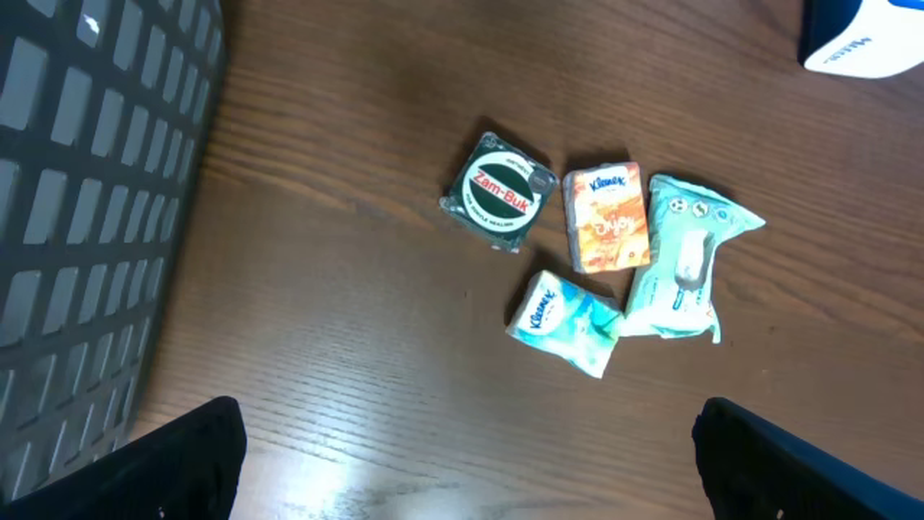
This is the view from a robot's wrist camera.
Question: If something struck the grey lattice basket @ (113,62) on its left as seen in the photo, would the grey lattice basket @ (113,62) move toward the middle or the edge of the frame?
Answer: The middle.

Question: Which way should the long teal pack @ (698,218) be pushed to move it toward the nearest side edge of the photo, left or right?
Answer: Right.

